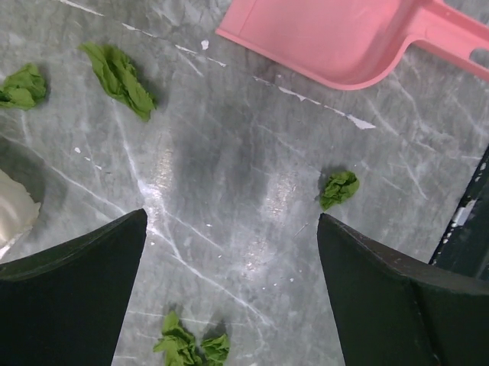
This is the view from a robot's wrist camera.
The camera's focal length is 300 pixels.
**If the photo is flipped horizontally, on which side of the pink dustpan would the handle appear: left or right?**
left

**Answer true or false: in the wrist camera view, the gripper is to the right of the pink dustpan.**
false

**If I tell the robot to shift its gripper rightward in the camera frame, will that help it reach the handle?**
yes

